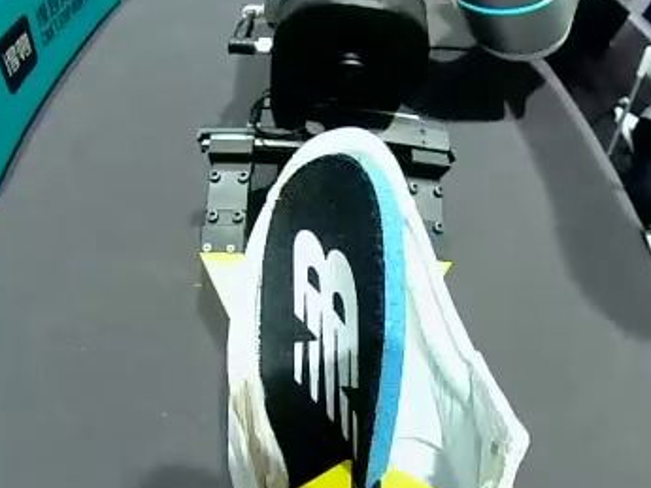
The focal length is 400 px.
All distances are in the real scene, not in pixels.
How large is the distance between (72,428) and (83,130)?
9.35 inches

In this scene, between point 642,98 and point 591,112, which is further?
point 591,112

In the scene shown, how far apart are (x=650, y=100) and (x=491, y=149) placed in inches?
54.85

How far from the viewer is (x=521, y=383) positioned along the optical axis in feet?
0.719

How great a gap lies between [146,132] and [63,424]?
0.721ft

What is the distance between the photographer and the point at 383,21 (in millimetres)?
140

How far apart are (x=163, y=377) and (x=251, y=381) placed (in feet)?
0.303

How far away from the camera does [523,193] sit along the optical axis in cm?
31.4

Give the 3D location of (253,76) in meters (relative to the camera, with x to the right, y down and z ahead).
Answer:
(-0.069, -0.157, 0.345)

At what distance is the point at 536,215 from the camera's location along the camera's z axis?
30.2cm

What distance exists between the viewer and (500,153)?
0.337 m

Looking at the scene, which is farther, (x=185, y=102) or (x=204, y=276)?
(x=185, y=102)

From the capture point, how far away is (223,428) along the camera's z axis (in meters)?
0.186

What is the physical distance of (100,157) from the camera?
0.275 meters

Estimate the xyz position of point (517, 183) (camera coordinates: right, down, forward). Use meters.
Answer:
(0.165, -0.058, 0.319)

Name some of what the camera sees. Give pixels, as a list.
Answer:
- insole (329,323)
- shoe (463,424)

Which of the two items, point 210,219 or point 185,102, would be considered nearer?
point 210,219

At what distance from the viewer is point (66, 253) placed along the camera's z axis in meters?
0.229
